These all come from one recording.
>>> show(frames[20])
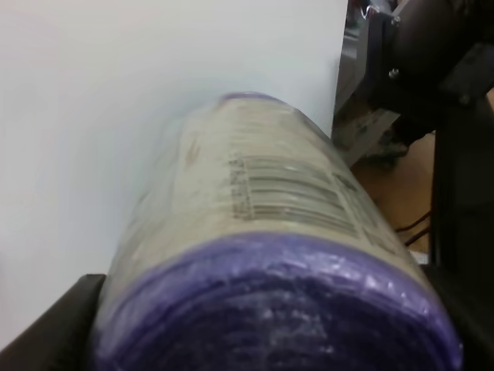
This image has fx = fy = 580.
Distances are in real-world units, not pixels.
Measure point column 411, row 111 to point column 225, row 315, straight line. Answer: ~44.1 centimetres
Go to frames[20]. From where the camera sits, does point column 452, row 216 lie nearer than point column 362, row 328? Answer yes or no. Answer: No
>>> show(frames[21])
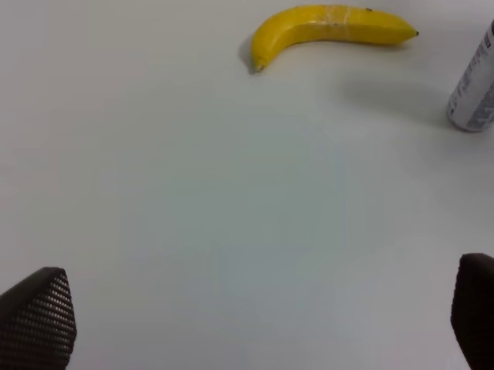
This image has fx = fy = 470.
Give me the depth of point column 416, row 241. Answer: ~38.7 centimetres
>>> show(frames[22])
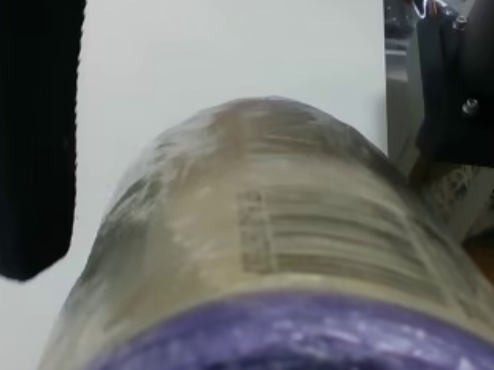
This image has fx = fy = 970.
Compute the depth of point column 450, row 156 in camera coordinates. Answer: ~49.5 centimetres
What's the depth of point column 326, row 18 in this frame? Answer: ~59.9 centimetres
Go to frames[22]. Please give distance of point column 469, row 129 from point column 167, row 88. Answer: ~16.9 centimetres
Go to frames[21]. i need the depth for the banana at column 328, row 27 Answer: ~49.0 centimetres
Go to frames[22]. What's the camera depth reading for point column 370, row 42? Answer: ~59.2 centimetres
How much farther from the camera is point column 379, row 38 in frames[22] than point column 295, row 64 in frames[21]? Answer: 10.1 centimetres
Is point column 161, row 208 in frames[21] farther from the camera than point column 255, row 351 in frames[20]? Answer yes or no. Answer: Yes
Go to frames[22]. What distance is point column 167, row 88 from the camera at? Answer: ~54.5 centimetres
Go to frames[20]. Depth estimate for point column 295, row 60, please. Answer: ~53.9 centimetres
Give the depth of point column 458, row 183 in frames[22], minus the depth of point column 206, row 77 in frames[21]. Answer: 52.1 centimetres
